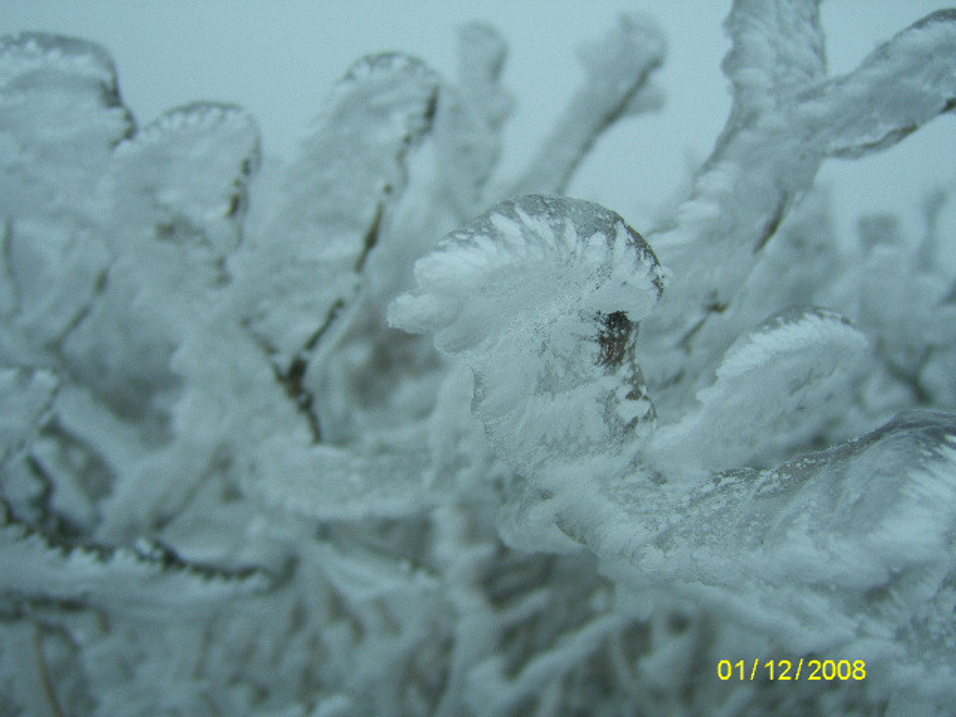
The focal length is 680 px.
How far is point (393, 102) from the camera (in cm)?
11.5
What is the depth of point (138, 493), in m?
0.14
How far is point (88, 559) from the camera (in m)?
0.12
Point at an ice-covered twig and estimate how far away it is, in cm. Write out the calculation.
Position in the image: (598, 100)
Opposite edges: (517, 194), (655, 23)
Size in the image = sqrt((655 - 517)**2 + (194 - 23)**2) = 220 px
Physical size ~ 6.0 cm
Depth = focal length * physical size / size in the image = 680 * 6.0 / 220 = 18.5 cm
